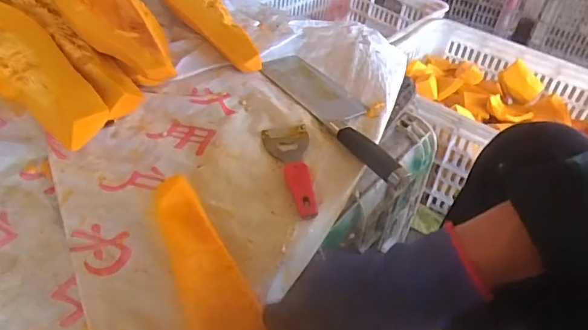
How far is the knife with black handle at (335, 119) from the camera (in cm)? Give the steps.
Opposite edges: (271, 60), (404, 177)
Physical size: about 25.3 cm
Size in pixels = sqrt((404 - 271)^2 + (177 - 60)^2) = 177 px
Focal length: about 470 px
Depth = focal length * physical size / size in pixels = 470 * 25.3 / 177 = 67.2 cm
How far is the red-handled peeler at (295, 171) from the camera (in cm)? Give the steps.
Opposite edges: (288, 126), (302, 218)
Physical size: about 11.3 cm
Size in pixels = sqrt((302 - 288)^2 + (218 - 126)^2) = 93 px
Depth = focal length * physical size / size in pixels = 470 * 11.3 / 93 = 57.1 cm
